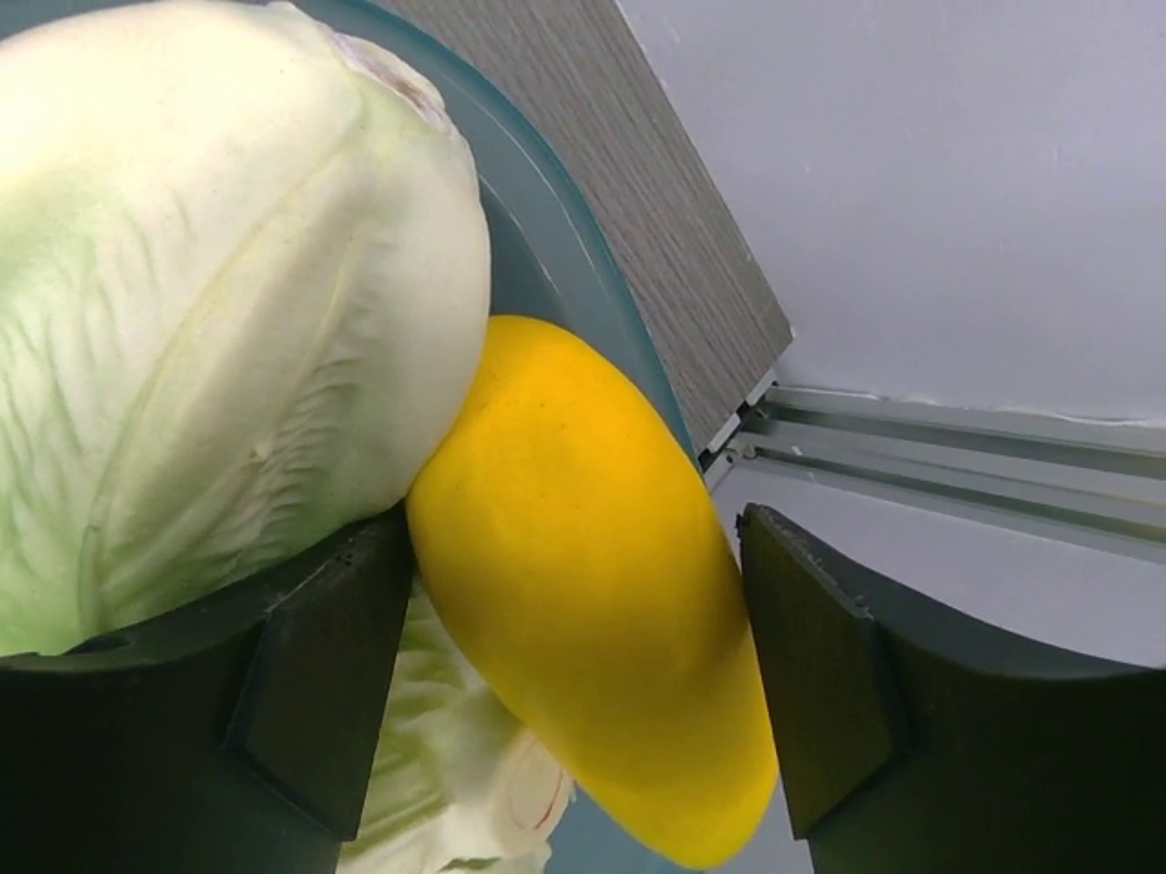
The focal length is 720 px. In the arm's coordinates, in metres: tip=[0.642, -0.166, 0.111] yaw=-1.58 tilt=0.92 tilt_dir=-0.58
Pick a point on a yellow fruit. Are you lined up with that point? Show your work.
Yellow fruit: at (583, 565)
Going straight down, the gripper lands at: (572, 522)
Offset right in the picture ≈ -0.017 m
Offset up in the picture ≈ 0.002 m
Picture right, in the arm's axes = (cos(yaw), sin(yaw)) = (cos(-1.58), sin(-1.58)) = (-0.009, -1.000)
Picture up, in the arm's axes = (-sin(yaw), cos(yaw)) = (1.000, -0.009)
Move = offset right · picture right + offset up · picture up = -0.017 · (-0.009, -1.000) + 0.002 · (1.000, -0.009) = (0.002, 0.017) m
Target = tip + move = (0.642, -0.166) + (0.002, 0.017) = (0.644, -0.149) m
Distance to move = √(0.002² + 0.017²) = 0.017 m
Lined up (within 0.02 m)? 0.017 < 0.02, so yes
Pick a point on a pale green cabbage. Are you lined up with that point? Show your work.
Pale green cabbage: at (201, 310)
Going straight down, the gripper lands at: (572, 522)
Offset right in the picture ≈ -0.069 m
Offset up in the picture ≈ 0.041 m
Picture right, in the arm's axes = (cos(yaw), sin(yaw)) = (cos(-1.58), sin(-1.58)) = (-0.009, -1.000)
Picture up, in the arm's axes = (-sin(yaw), cos(yaw)) = (1.000, -0.009)
Move = offset right · picture right + offset up · picture up = -0.069 · (-0.009, -1.000) + 0.041 · (1.000, -0.009) = (0.042, 0.069) m
Target = tip + move = (0.642, -0.166) + (0.042, 0.069) = (0.684, -0.097) m
Distance to move = √(0.042² + 0.069²) = 0.081 m
Lined up (within 0.02 m)? 0.081 ≥ 0.02, so no
